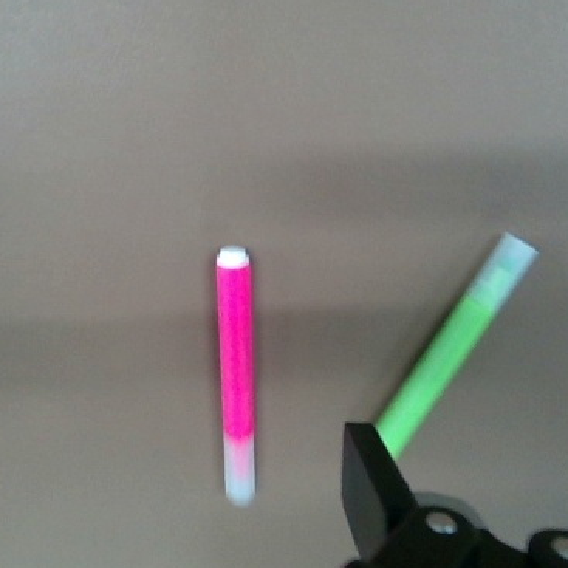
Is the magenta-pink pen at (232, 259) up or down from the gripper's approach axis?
up
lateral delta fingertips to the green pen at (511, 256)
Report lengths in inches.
5.8 inches to the right
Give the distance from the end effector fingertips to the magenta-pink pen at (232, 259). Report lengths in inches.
4.7 inches
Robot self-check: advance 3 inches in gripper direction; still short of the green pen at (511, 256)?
yes
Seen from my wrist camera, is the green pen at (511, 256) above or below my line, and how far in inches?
1.2 inches up
